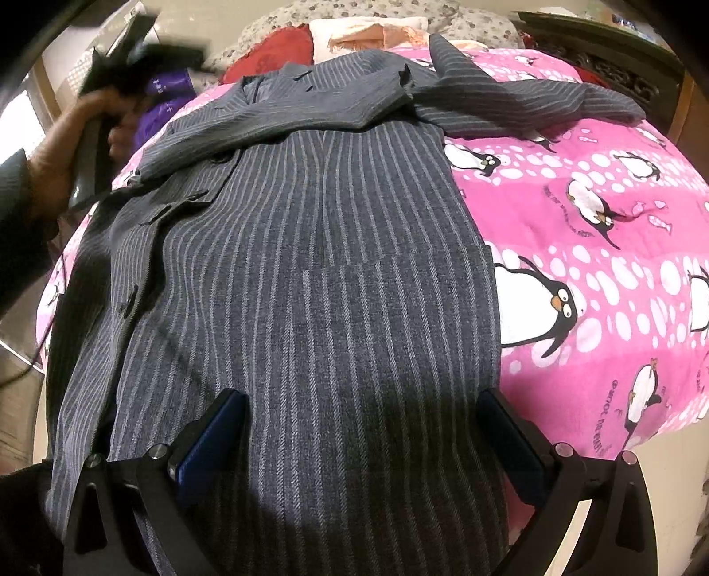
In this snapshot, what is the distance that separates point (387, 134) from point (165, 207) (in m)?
0.187

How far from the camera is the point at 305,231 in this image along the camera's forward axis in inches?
5.37

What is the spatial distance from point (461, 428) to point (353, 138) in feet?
0.737

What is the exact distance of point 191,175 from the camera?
0.223 m

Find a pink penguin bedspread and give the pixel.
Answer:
(597, 221)

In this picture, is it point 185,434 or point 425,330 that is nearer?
point 185,434

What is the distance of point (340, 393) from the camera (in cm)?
9.5

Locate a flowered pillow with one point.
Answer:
[465,21]

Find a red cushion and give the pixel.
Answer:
(274,48)

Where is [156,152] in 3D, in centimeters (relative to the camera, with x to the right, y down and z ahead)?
(-25.4, -20.5, 23.1)

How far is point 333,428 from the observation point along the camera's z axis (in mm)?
90

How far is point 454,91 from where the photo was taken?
173 millimetres

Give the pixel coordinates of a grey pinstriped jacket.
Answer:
(333, 266)

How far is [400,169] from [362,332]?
0.119 metres

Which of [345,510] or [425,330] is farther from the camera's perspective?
[425,330]

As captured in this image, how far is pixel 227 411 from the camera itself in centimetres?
8.9

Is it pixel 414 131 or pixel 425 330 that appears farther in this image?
pixel 414 131

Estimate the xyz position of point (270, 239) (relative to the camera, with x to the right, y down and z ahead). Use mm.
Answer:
(-45, -39, 135)

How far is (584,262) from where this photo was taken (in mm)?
114

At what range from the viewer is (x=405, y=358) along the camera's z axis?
99mm

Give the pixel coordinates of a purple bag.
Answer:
[169,84]

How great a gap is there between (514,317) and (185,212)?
8.70 inches
